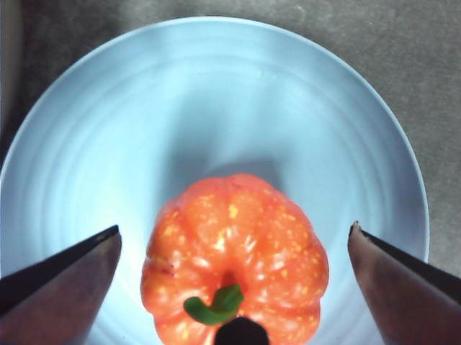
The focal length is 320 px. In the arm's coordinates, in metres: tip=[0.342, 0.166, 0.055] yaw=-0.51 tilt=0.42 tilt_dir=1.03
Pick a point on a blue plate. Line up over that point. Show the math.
Blue plate: at (216, 93)
Spot straight below the gripper: (236, 234)
Error right in the image ≈ -0.010 m
Error up in the image ≈ 0.070 m
Image right, in the arm's axes = (cos(yaw), sin(yaw)) = (cos(-0.51), sin(-0.51)) = (0.873, -0.488)
Image up, in the arm's axes = (-sin(yaw), cos(yaw)) = (0.488, 0.873)
Move = error right * image right + error up * image up = -0.010 * (0.873, -0.488) + 0.070 * (0.488, 0.873) = (0.025, 0.066) m
Goal = tip + move = (0.342, 0.166) + (0.025, 0.066) = (0.367, 0.232) m
Length of the move = sqrt(0.025^2 + 0.066^2) = 0.071 m
Lined up before the move (within 0.02 m)? 0.071 >= 0.02, so no
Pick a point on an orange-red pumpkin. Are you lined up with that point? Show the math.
Orange-red pumpkin: at (235, 259)
Spot straight below the gripper: (236, 234)
Error right in the image ≈ -0.001 m
Error up in the image ≈ -0.007 m
Image right, in the arm's axes = (cos(yaw), sin(yaw)) = (cos(-0.51), sin(-0.51)) = (0.873, -0.488)
Image up, in the arm's axes = (-sin(yaw), cos(yaw)) = (0.488, 0.873)
Move = error right * image right + error up * image up = -0.001 * (0.873, -0.488) + (-0.007) * (0.488, 0.873) = (-0.004, -0.006) m
Goal = tip + move = (0.342, 0.166) + (-0.004, -0.006) = (0.338, 0.160) m
Length of the move = sqrt((-0.004)^2 + (-0.006)^2) = 0.007 m
Lined up (within 0.02 m)? 0.007 < 0.02, so yes
